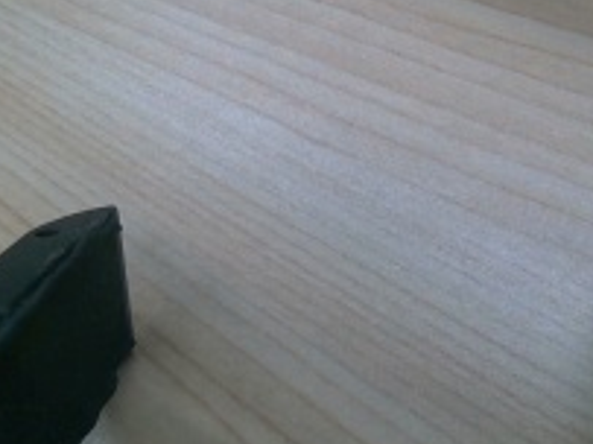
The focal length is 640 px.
Input: Is point column 100, row 360 or is point column 536, row 305 the farther one from the camera? Use a full sentence.
Output: When point column 100, row 360 and point column 536, row 305 are compared by camera distance, the farther is point column 536, row 305.
Input: How far does point column 132, row 328 lie from the point of view of this shot? Use a full sentence.
Output: Point column 132, row 328 is at a depth of 4.1 inches.
Input: Let me know the depth of point column 442, row 311. Use a full sentence.
Output: The depth of point column 442, row 311 is 4.0 inches.
Input: Of point column 363, row 351 and point column 1, row 132, which sits deeper in the scene? Use a full sentence.
Output: When point column 363, row 351 and point column 1, row 132 are compared by camera distance, the farther is point column 1, row 132.
Input: quick q: point column 235, row 176 under 6 inches from the cam? Answer yes or no.
Output: yes
Input: What is the Euclidean distance between point column 1, row 132 and point column 132, row 328? Use a full sentence.
Output: The estimated distance from point column 132, row 328 to point column 1, row 132 is 1.9 inches.
